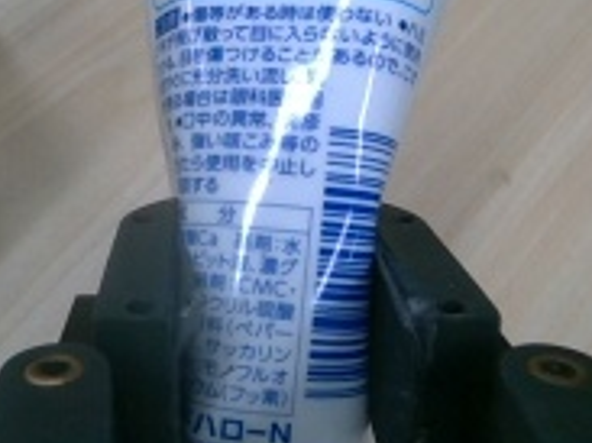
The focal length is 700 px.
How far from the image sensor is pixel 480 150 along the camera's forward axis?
21.9cm

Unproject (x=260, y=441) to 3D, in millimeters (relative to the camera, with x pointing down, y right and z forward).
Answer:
(26, -4, 84)

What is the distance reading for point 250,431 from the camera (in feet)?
0.274

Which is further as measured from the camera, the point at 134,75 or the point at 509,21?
the point at 509,21

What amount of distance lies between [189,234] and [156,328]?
18 mm

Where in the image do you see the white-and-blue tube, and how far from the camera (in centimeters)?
(276,118), 8.6 centimeters

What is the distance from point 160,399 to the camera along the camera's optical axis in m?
0.074

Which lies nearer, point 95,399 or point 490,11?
point 95,399

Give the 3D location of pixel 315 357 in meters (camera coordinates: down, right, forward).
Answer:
(0.016, 0.002, 0.085)

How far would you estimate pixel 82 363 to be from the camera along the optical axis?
6.8 centimetres

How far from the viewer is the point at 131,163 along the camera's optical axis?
19.8 centimetres

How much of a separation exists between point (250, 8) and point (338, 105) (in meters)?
0.017

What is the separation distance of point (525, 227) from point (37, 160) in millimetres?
141

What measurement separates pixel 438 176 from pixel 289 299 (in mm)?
137

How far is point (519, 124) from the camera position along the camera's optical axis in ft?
0.740

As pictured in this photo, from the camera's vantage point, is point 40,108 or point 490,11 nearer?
point 40,108

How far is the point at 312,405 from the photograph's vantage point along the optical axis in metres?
0.085

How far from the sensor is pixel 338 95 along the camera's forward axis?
8.7 cm
